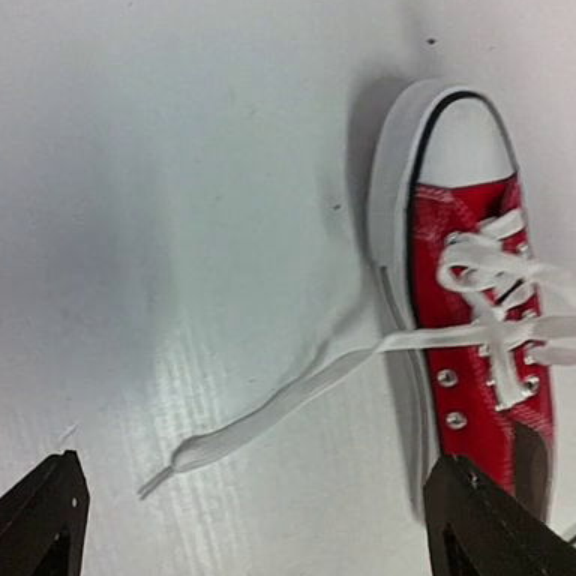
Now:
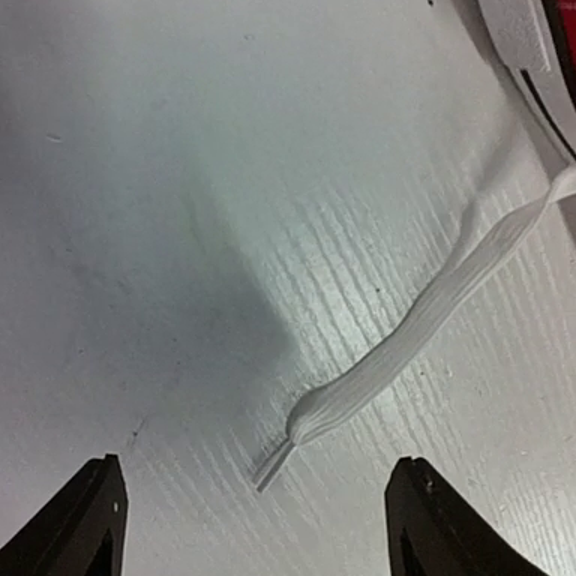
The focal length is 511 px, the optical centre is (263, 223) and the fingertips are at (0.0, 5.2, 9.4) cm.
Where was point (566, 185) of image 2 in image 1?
[389, 342]
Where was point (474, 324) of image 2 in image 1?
[309, 421]
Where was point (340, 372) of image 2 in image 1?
[216, 428]
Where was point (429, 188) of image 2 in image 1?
[302, 324]
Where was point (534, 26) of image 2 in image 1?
[397, 242]
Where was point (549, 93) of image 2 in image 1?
[396, 284]
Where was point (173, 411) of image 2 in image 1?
[96, 426]
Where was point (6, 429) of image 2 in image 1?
out of view
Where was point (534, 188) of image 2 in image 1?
[370, 340]
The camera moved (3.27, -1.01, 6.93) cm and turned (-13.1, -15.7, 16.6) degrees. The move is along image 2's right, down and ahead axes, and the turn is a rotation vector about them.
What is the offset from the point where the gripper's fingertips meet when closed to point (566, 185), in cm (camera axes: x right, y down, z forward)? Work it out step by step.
In image 1: (389, 342)
Lens distortion: too large to triangulate
Depth ≈ 13.3 cm
Right of the camera ≈ 9.0 cm
Down from the camera ≈ -1.1 cm
From the fingertips = (right, down, depth) − fingertips = (9.0, -1.1, 13.3) − (0.0, 5.2, 9.4) = (9.0, -6.3, 3.9) cm
Between the fingers? no
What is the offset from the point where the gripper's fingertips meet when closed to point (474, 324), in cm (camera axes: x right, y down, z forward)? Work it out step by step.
In image 1: (309, 421)
Lens distortion: too large to triangulate
Depth ≈ 14.6 cm
Right of the camera ≈ 6.5 cm
Down from the camera ≈ 3.1 cm
From the fingertips = (right, down, depth) − fingertips = (6.5, 3.1, 14.6) − (0.0, 5.2, 9.4) = (6.5, -2.1, 5.2) cm
Between the fingers? no
